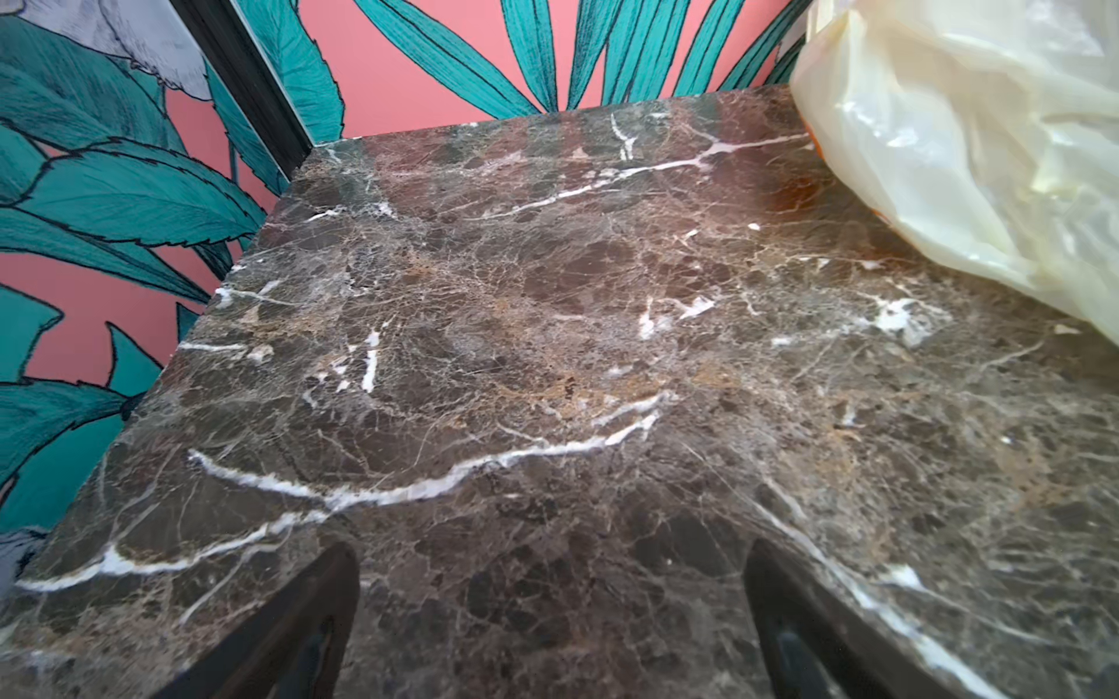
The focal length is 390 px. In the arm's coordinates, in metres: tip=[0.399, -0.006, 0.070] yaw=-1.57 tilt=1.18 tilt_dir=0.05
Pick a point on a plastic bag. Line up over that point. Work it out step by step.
Plastic bag: pixel (957, 100)
Spot straight below the gripper: (569, 599)
Offset right in the picture ≈ 0.167 m
Offset up in the picture ≈ 0.144 m
Picture right, in the arm's axes = (cos(yaw), sin(yaw)) = (cos(-1.57), sin(-1.57)) = (0.001, -1.000)
Picture up, in the arm's axes = (-sin(yaw), cos(yaw)) = (1.000, 0.001)
Move = offset right × picture right + offset up × picture up = 0.167 × (0.001, -1.000) + 0.144 × (1.000, 0.001) = (0.144, -0.167) m
Target = tip + move = (0.399, -0.006) + (0.144, -0.167) = (0.543, -0.173) m
Length of the move = √(0.144² + (-0.167)²) = 0.221 m
Lined up to begin with (within 0.02 m)? 0.221 ≥ 0.02, so no
